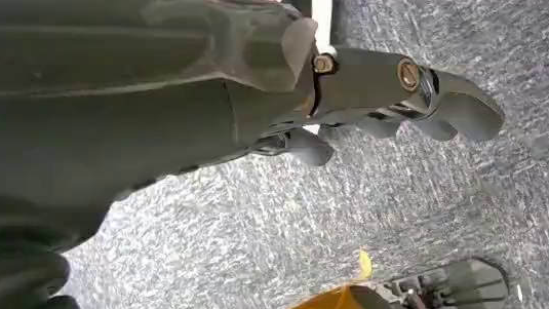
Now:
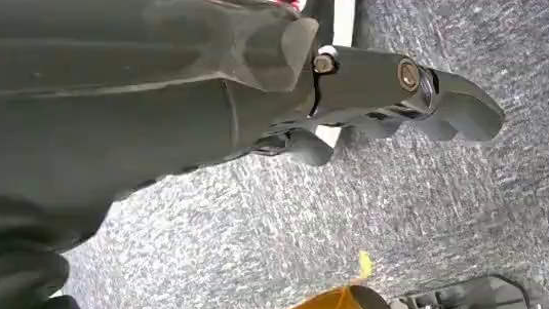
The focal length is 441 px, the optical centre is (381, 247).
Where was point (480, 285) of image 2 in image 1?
[461, 268]
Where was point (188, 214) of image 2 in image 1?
[174, 209]
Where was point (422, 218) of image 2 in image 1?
[403, 204]
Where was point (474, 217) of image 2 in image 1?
[454, 201]
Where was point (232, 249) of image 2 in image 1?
[219, 243]
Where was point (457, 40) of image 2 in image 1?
[431, 29]
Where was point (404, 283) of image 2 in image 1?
[388, 269]
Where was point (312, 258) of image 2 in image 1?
[298, 248]
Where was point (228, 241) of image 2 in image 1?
[215, 235]
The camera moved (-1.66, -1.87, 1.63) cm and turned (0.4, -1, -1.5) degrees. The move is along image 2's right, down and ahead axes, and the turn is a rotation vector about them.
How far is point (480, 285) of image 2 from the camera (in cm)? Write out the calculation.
In image 1: (461, 268)
Lens distortion: small
Without the rotation = (461, 268) rotated by (-0.4, 1, 1.5) degrees = (468, 273)
Shift in x = 468 - 480 = -12 px
Pixels from centre = 468 - 381 = 87 px
Depth = (focal length · move right - pixels from centre · move ahead) / shift = (441 · (-1.66) - 87 · 1.63) / (-12) = (-732.06 - 141.81) / (-12) = -873.87 / (-12) = 72.8 cm
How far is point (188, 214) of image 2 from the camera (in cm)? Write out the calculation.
In image 1: (174, 209)
Lens distortion: small
Without the rotation = (174, 209) rotated by (-0.4, 1, 1.5) degrees = (184, 207)
Shift in y = 207 - 214 = -7 px, too small to triangulate
Estimated depth ≈ 106.1 cm
